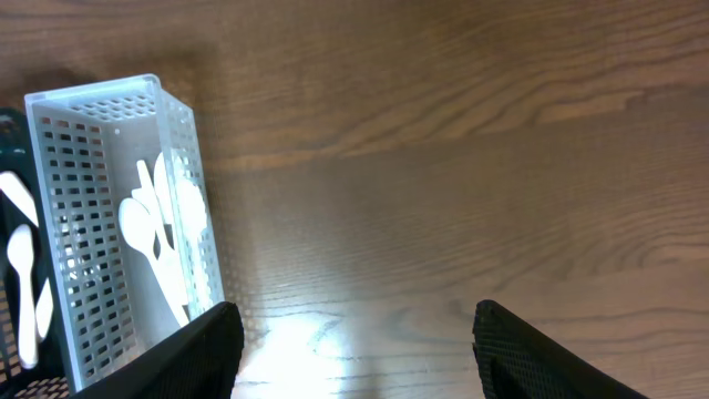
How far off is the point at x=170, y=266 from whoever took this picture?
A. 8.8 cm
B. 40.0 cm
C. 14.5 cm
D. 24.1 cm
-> B
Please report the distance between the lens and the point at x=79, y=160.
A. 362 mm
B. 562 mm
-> A
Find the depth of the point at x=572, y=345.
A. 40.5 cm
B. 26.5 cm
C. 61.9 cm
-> A
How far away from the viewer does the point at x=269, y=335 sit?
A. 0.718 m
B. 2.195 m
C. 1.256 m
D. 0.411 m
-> D
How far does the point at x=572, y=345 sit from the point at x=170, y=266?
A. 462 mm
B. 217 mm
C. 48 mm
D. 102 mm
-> A
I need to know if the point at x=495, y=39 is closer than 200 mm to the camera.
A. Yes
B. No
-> B
